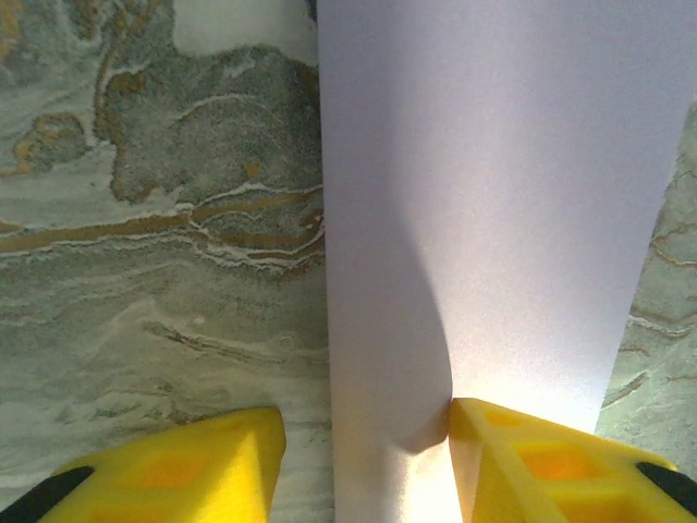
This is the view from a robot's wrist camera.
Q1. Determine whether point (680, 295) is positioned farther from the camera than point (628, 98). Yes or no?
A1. yes

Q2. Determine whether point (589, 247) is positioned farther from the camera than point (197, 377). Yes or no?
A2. yes

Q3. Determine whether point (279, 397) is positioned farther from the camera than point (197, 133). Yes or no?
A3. yes

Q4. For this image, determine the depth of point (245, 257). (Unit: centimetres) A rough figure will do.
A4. 8 centimeters, roughly.

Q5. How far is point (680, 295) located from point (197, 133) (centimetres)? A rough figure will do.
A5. 14 centimeters

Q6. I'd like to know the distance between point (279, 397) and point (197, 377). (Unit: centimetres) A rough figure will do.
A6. It's about 2 centimeters.

